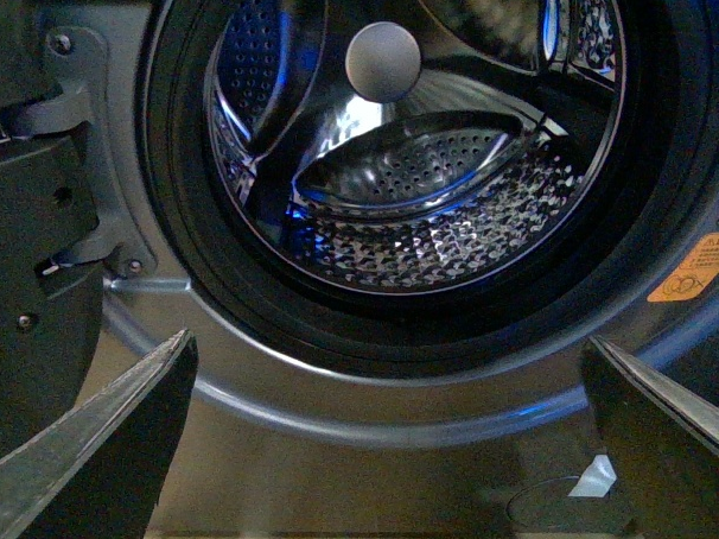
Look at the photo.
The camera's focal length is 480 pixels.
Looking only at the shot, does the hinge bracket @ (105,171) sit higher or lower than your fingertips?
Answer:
Higher
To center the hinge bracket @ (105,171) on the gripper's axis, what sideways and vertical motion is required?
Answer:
Left 15.2 centimetres, down 2.9 centimetres
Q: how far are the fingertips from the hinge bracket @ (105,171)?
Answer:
Approximately 25.0 centimetres
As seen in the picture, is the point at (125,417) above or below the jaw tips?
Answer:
Below
